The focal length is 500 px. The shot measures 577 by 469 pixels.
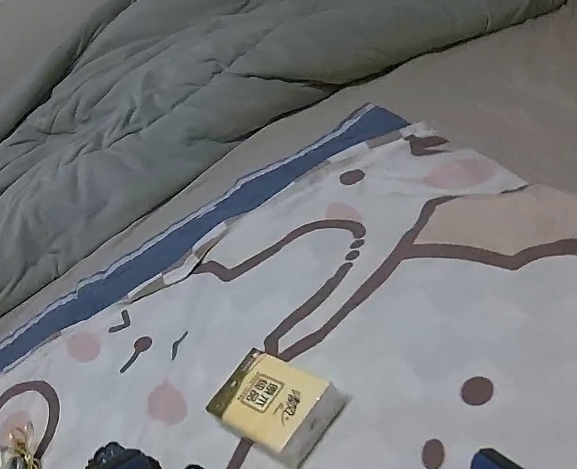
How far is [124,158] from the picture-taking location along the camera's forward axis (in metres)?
0.617

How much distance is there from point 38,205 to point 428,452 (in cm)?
56.0

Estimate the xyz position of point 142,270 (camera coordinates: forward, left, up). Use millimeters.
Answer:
(489, 148, -33)

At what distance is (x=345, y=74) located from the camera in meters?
0.673

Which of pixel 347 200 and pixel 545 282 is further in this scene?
pixel 347 200

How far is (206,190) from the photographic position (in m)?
0.592

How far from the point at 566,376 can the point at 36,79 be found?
3.082 ft

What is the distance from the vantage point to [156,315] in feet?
1.359

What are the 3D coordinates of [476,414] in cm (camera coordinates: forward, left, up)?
(23.8, -10.0, -9.3)

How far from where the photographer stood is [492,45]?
25.55 inches

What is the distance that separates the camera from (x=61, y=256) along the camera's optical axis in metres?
0.596

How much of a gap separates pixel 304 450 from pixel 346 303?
0.114 metres

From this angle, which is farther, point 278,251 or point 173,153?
point 173,153

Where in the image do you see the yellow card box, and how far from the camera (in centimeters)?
[279, 401], 27.2 centimeters

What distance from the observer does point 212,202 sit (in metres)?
0.550

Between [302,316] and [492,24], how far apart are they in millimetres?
600

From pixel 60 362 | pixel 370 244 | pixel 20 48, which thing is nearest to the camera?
pixel 370 244

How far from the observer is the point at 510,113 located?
47.8 centimetres
